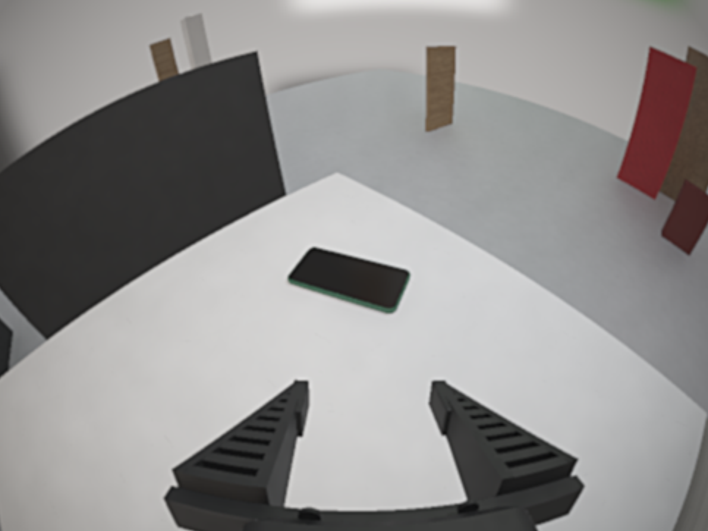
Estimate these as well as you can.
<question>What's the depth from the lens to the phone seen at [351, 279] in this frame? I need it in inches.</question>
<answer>14.8 inches</answer>
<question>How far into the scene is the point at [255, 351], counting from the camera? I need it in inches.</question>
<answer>12.5 inches</answer>
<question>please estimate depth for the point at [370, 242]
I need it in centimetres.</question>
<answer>43.4 centimetres</answer>
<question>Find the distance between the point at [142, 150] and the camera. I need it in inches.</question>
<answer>21.3 inches</answer>
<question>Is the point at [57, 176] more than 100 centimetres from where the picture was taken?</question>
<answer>No</answer>
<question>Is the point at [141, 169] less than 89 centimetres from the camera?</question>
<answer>Yes</answer>
